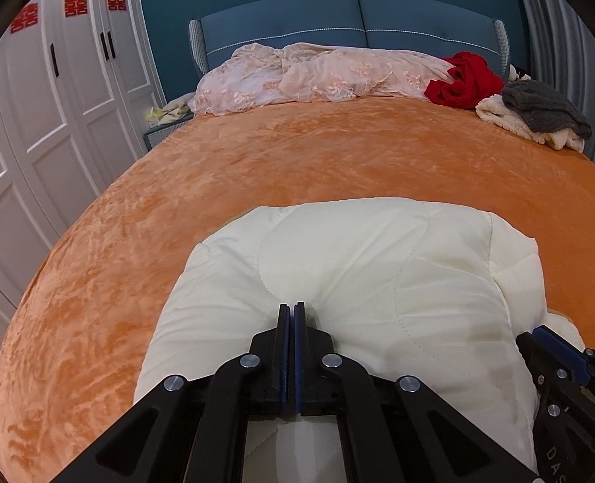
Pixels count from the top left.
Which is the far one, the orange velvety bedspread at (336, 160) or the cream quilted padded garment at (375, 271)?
The orange velvety bedspread.
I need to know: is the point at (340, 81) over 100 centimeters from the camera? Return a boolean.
False
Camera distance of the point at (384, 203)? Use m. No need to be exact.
0.15 meters.
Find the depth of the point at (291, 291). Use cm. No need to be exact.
13 centimeters.
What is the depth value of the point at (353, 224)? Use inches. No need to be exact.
6 inches.
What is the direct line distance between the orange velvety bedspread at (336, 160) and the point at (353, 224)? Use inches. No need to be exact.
10 inches.
